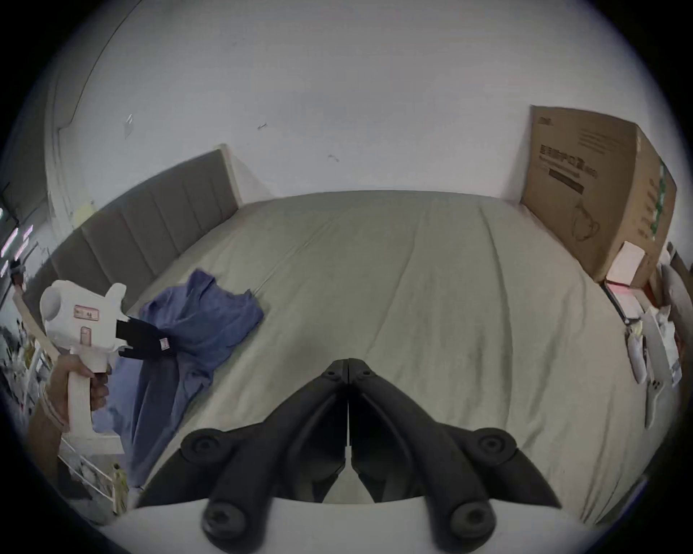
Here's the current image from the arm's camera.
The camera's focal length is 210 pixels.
Input: Less than 10 inches from the camera: is that where the spot at pixel (474, 166) is?
Output: No.
Input: Less than 60 inches from the camera: is that where the spot at pixel (343, 202) is?
Output: Yes.
Input: Less than 40 inches from the camera: is that where the spot at pixel (350, 302) is?
Output: Yes.
Input: Less than 30 inches from the camera: is that where the spot at pixel (266, 325) is?
Output: Yes.
Input: Less than 40 inches from the camera: is that where the spot at pixel (519, 238) is?
Output: Yes.
Input: Less than 20 inches from the camera: is that where the spot at pixel (245, 176) is?
Output: No.
Input: how about the spot at pixel (452, 343), is it farther than 7 inches from the camera
Output: Yes.
